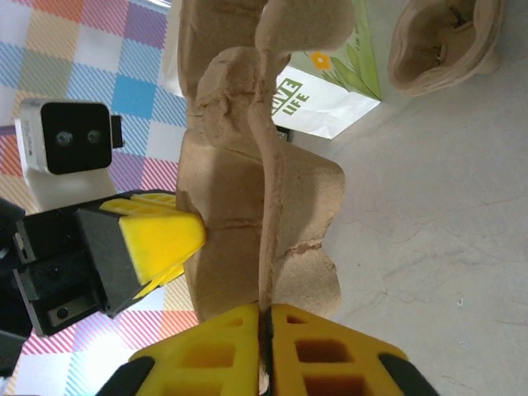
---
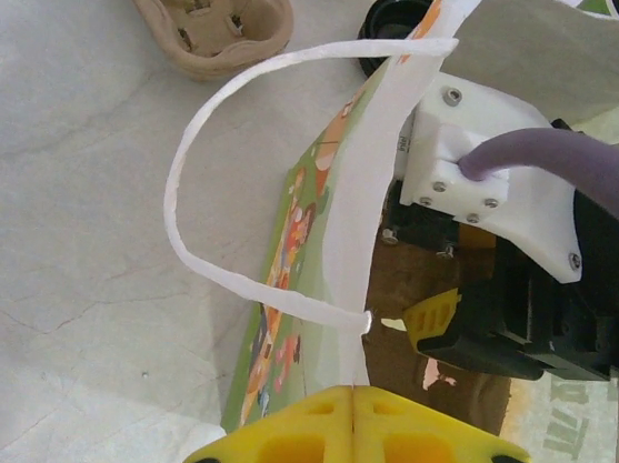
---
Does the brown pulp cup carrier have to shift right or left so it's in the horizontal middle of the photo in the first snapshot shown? Left
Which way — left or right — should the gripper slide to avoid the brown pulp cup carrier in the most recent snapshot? Right
